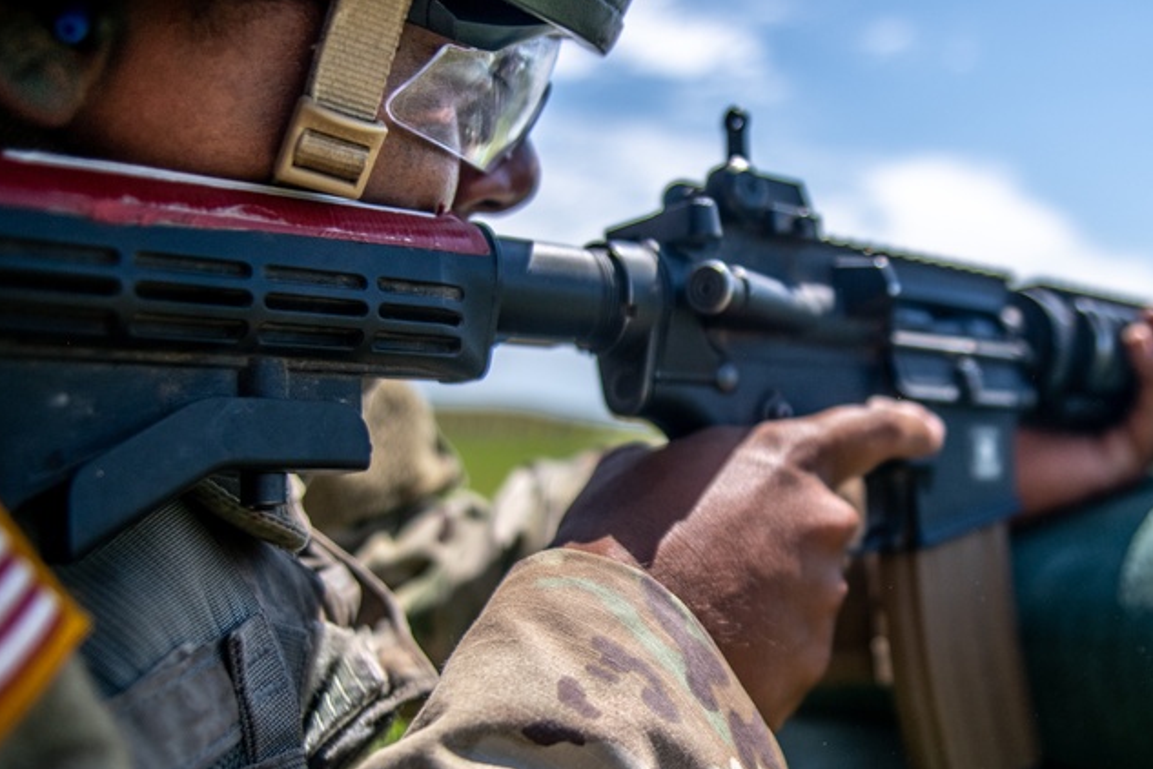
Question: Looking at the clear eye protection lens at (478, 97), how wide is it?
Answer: 6.3cm

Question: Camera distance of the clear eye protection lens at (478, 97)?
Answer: 56.4cm

